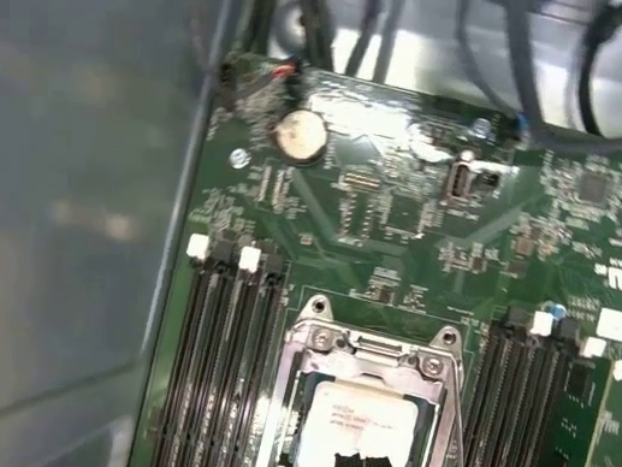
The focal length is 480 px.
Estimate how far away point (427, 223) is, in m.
0.20
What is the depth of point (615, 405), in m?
0.20
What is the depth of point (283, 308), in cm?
20.1
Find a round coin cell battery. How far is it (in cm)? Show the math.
Position in the image: (301, 135)
Endpoints: (281, 151), (322, 120)
Size in the image = √((322 − 281)² + (151 − 120)²) = 51 px
Real size ≈ 2.1 cm
Distance = focal length × real size / size in the image = 480 × 2.1 / 51 = 19.8 cm
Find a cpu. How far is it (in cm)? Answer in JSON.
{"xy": [349, 415], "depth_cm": 19.4}
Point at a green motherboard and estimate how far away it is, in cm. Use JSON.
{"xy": [409, 217], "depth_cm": 20.0}
